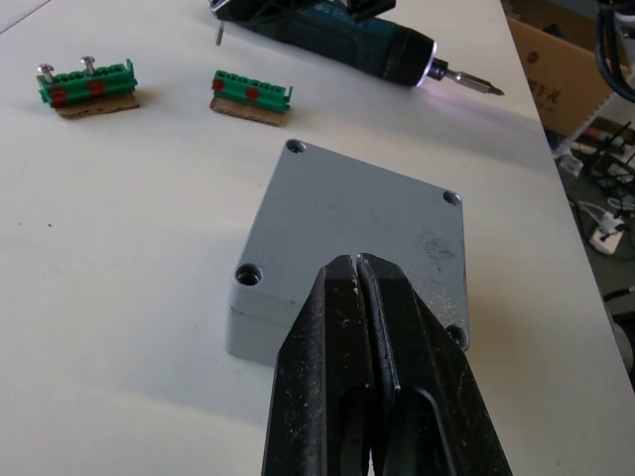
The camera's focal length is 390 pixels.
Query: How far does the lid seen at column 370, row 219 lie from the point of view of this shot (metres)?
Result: 0.139 m
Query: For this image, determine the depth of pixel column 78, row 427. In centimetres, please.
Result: 12.6 cm
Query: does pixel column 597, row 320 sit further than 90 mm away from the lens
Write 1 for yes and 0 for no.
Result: 1
